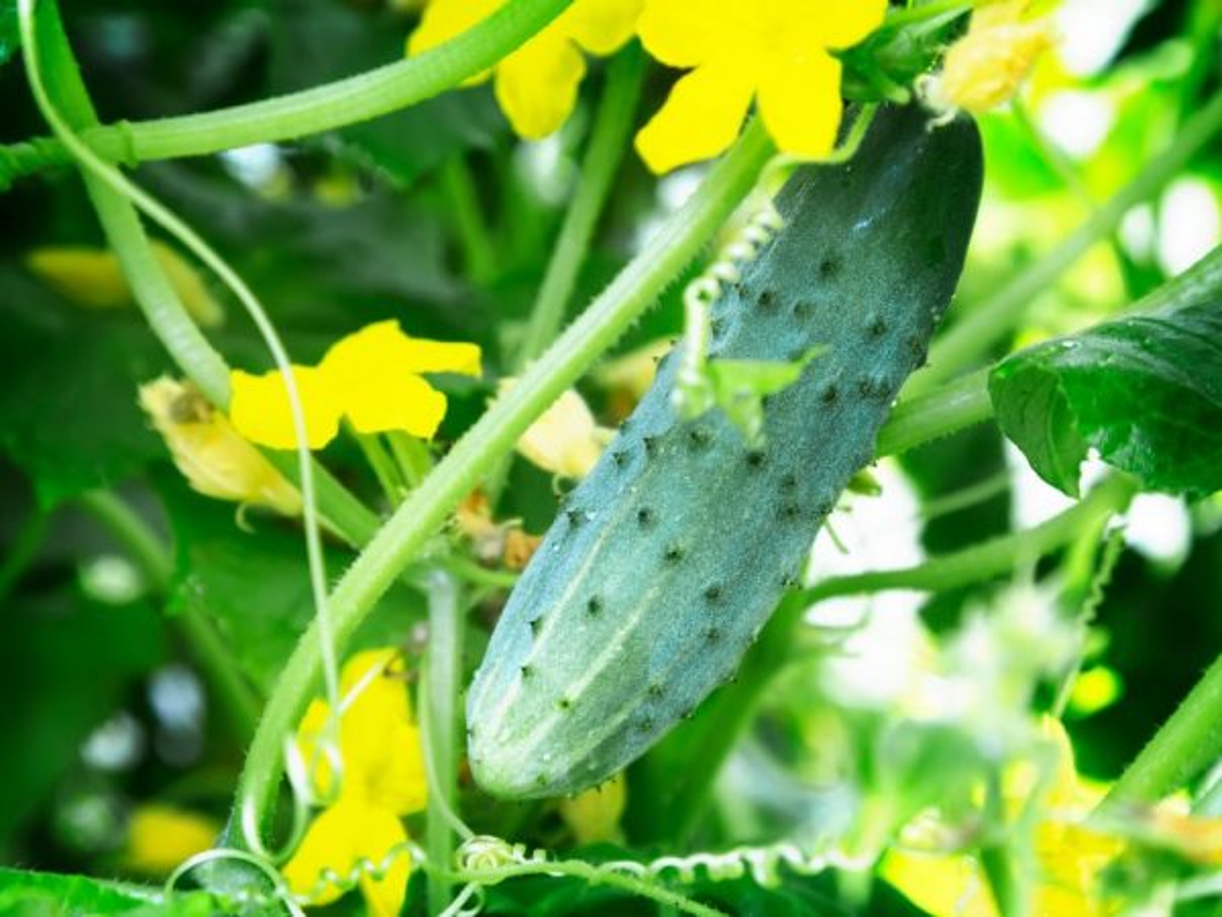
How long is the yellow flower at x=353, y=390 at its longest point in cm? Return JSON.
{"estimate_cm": 4.1}
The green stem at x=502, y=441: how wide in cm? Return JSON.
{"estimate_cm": 0.7}
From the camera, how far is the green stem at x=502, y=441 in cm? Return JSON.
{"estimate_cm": 44.8}
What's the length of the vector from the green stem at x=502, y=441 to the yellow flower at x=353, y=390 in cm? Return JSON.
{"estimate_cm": 3.4}
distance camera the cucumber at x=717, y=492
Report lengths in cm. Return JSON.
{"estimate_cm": 43.8}
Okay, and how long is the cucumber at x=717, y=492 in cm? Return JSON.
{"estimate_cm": 12.2}
